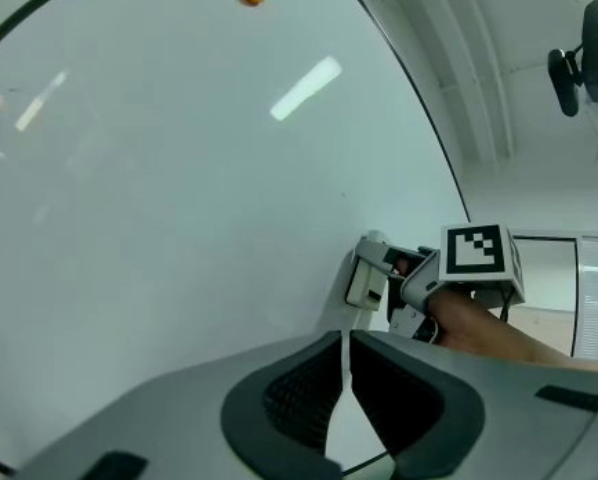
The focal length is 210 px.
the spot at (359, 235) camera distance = 299 millimeters
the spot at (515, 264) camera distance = 123 millimeters
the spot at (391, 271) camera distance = 215 millimeters
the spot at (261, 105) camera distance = 205 millimeters
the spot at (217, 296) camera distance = 193 millimeters
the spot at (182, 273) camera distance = 176 millimeters
